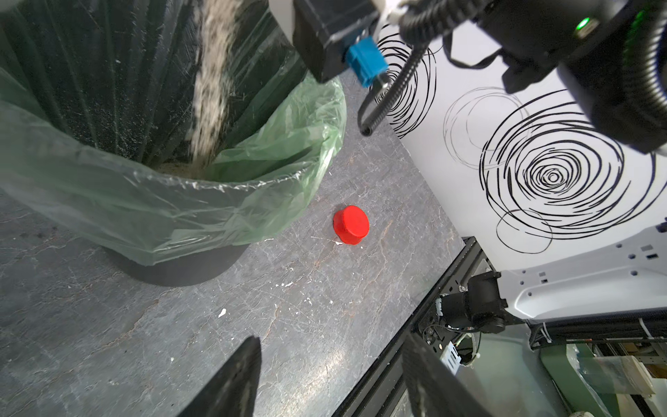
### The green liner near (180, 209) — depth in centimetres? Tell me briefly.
Around 11.0 cm.

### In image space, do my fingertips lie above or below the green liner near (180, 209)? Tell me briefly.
In the picture, the fingertips are below the green liner near (180, 209).

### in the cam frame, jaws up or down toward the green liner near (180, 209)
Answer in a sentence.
The gripper should go up.

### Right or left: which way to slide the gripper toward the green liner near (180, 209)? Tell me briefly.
Left for the green liner near (180, 209).

